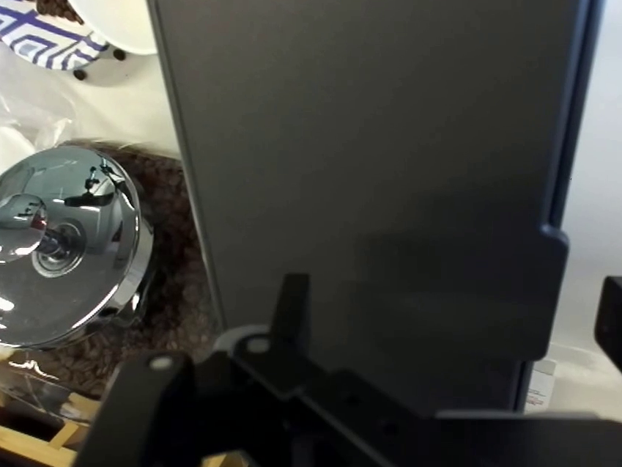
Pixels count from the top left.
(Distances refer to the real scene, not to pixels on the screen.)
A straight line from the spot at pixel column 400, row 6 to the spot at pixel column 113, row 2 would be 22.9 cm long.
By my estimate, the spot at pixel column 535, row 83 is 12.6 cm from the camera.
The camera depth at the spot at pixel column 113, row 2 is 30.4 cm.
